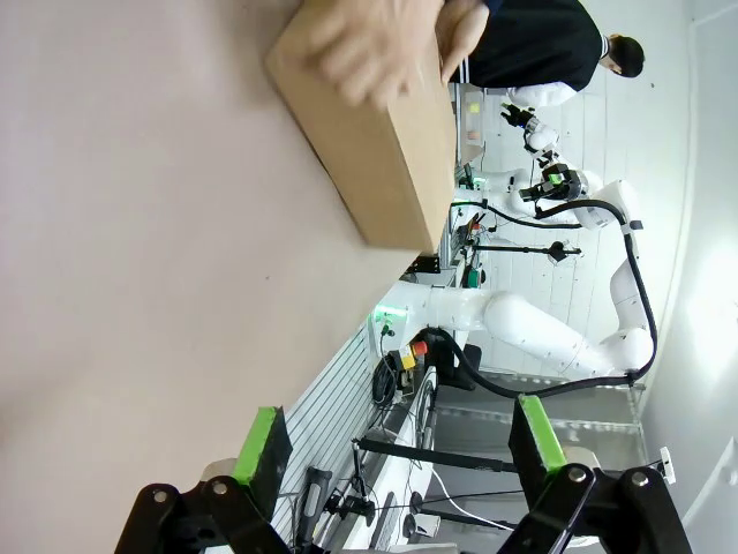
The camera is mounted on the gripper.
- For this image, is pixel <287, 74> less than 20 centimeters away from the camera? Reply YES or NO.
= NO
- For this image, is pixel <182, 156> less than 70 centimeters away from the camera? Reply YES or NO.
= YES
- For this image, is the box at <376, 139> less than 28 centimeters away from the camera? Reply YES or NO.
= NO
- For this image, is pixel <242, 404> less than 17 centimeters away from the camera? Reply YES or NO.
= NO
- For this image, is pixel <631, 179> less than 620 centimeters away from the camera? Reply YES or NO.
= YES
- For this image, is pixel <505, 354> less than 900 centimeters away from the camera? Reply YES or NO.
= YES
